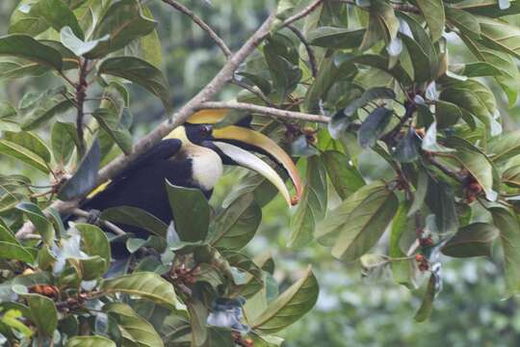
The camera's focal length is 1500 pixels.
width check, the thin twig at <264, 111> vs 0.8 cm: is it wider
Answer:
yes
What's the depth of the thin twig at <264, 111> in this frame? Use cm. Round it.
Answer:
332
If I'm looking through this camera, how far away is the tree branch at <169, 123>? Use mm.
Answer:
3389
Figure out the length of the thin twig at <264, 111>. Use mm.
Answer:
286
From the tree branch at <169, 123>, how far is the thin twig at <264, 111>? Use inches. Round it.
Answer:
9
